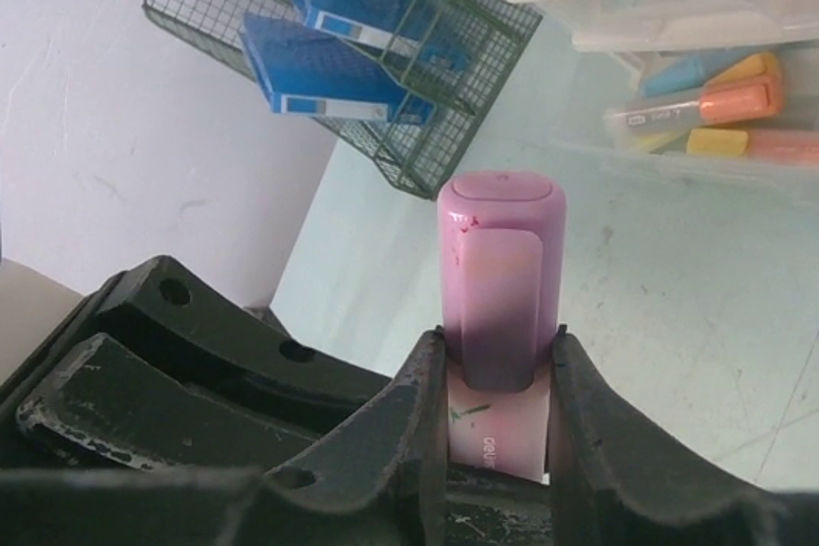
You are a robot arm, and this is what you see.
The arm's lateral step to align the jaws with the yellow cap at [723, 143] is 5 inches right.
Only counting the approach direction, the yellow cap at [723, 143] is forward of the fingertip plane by 9 inches.
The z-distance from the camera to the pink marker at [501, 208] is 5 inches.
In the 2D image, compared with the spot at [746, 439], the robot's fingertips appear higher.
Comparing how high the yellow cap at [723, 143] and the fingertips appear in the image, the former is higher.
